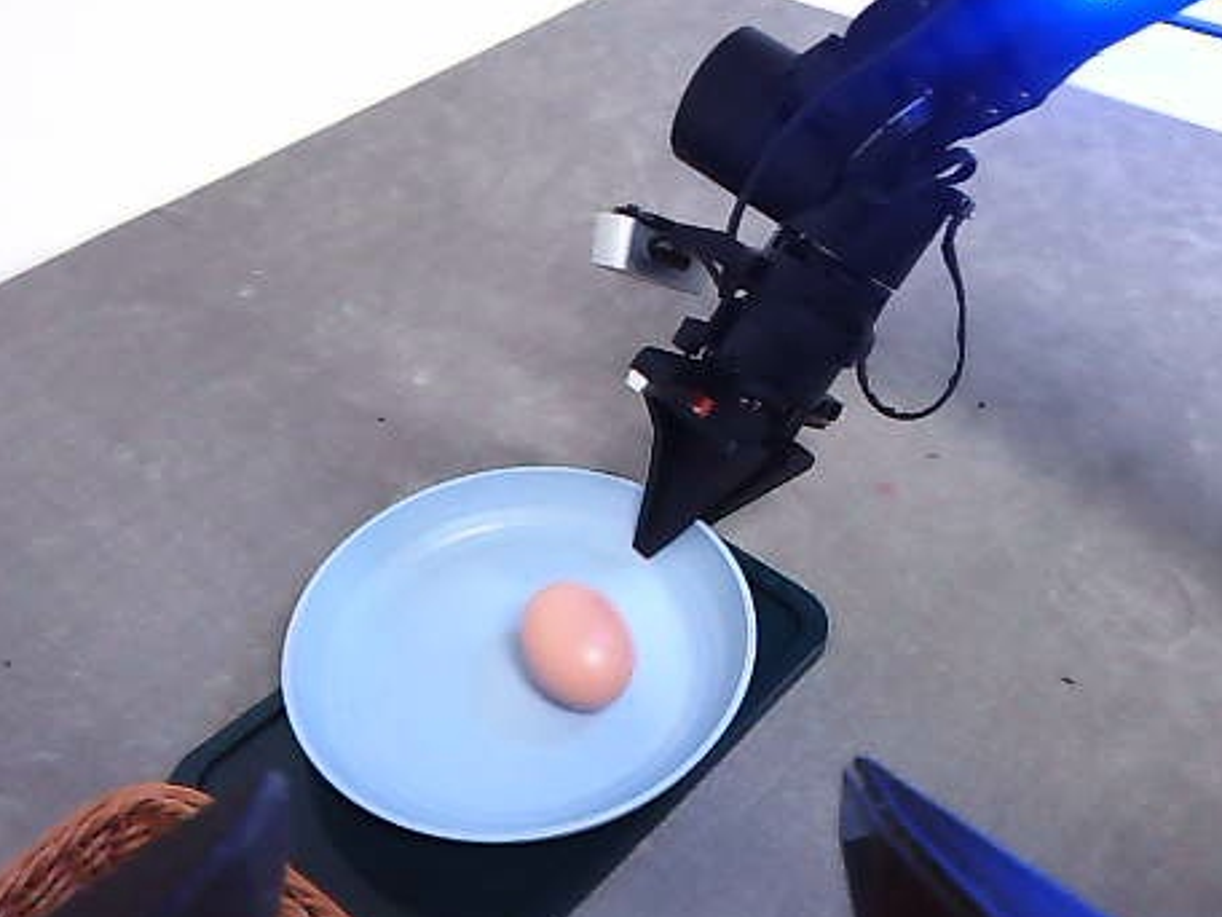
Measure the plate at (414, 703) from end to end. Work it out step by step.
True size ~ 20.4 cm
Edge pixels: (285, 654), (754, 654)
Size in the image = 754 - 285 = 469 px
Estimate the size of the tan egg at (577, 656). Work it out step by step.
True size ~ 5.8 cm
Edge pixels: (577, 585), (577, 709)
Size in the image = 709 - 585 = 124 px
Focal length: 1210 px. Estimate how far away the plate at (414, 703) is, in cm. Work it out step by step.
Distance from the camera = focal length * true size / size in the image = 1210 * 20.4 / 469 = 52.6 cm
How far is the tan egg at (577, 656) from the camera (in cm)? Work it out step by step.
Distance from the camera = focal length * true size / size in the image = 1210 * 5.8 / 124 = 56.6 cm
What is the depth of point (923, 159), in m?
0.459
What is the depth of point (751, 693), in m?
0.539
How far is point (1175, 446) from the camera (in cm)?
65.6
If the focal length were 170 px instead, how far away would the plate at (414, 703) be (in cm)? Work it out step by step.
Distance from the camera = focal length * true size / size in the image = 170 * 20.4 / 469 = 7.4 cm
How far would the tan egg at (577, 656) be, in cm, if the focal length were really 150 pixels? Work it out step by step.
Distance from the camera = focal length * true size / size in the image = 150 * 5.8 / 124 = 7.0 cm
